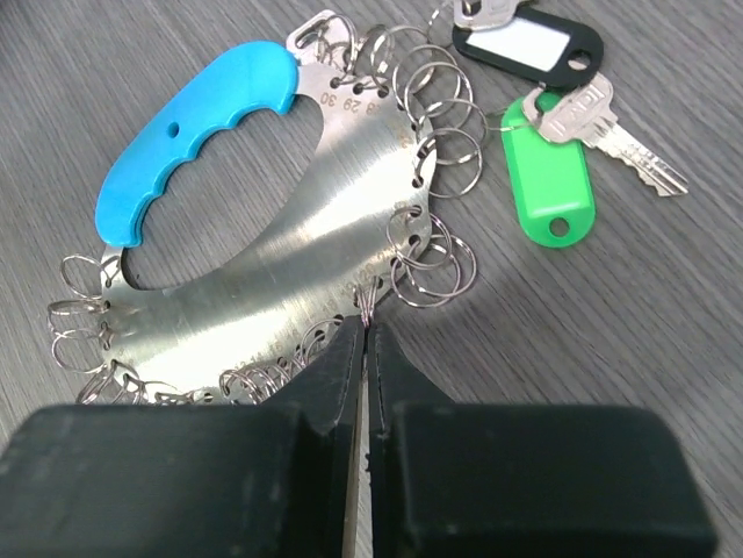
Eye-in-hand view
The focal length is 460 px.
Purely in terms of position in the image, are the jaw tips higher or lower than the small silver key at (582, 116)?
Lower.
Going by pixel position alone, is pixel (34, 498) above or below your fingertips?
Below.
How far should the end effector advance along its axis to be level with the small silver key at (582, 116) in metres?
About 0.043 metres.
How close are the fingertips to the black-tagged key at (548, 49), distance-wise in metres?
About 0.105 metres.
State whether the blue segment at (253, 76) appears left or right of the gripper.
Left.
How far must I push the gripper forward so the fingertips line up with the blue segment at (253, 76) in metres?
About 0.089 metres.
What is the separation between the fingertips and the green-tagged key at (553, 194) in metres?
About 0.073 metres.
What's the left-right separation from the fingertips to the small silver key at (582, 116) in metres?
0.066 metres right.
